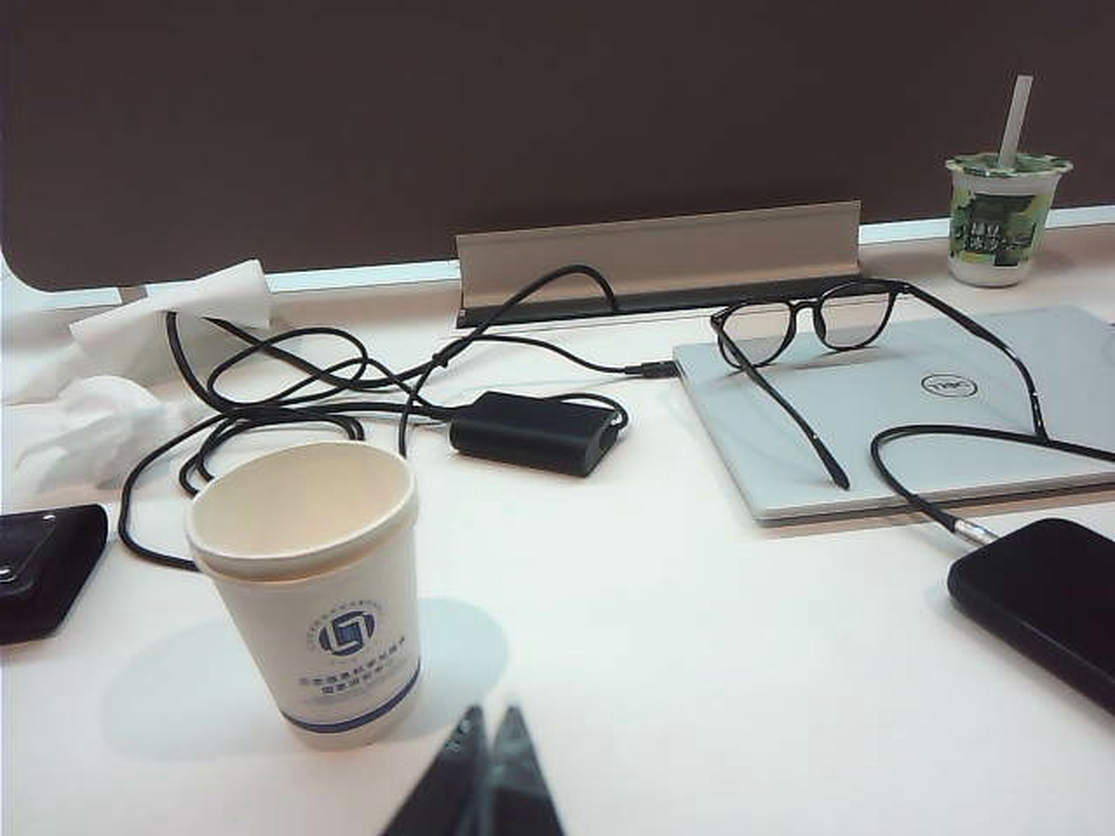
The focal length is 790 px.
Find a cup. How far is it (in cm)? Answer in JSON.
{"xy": [316, 584], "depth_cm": 24.8}
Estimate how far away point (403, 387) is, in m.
0.54
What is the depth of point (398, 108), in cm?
69.0
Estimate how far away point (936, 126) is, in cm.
73.2
